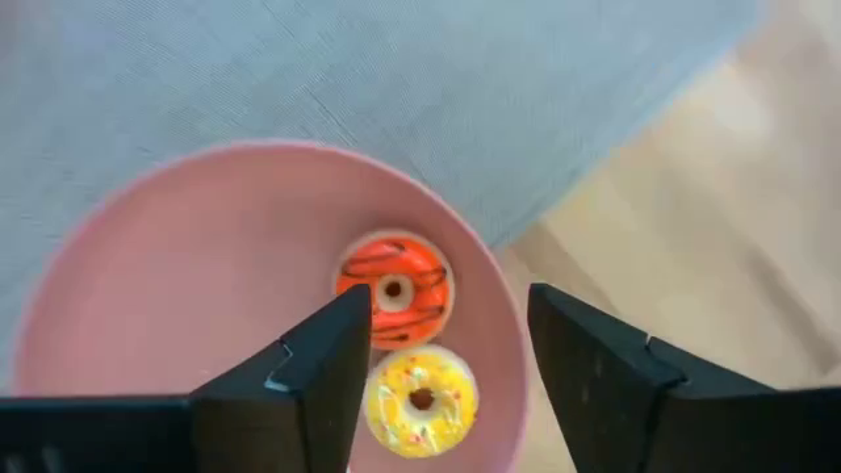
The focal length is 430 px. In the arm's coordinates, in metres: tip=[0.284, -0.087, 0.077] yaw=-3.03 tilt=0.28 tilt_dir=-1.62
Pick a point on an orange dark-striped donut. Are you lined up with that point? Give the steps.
Orange dark-striped donut: at (392, 289)
Going straight down, the gripper lands at: (438, 270)
Offset right in the image ≈ -0.019 m
Offset up in the image ≈ -0.009 m
Image right, in the arm's axes = (cos(yaw), sin(yaw)) = (cos(-3.03), sin(-3.03)) = (-0.994, -0.111)
Image up, in the arm's axes = (-sin(yaw), cos(yaw)) = (0.111, -0.994)
Move = offset right × image right + offset up × image up = -0.019 × (-0.994, -0.111) + (-0.009) × (0.111, -0.994) = (0.018, 0.011) m
New position = tip + move = (0.284, -0.087) + (0.018, 0.011) = (0.302, -0.076) m
Length of the move = √(0.018² + 0.011²) = 0.021 m
Lined up (within 0.02 m)? 0.021 ≥ 0.02, so no
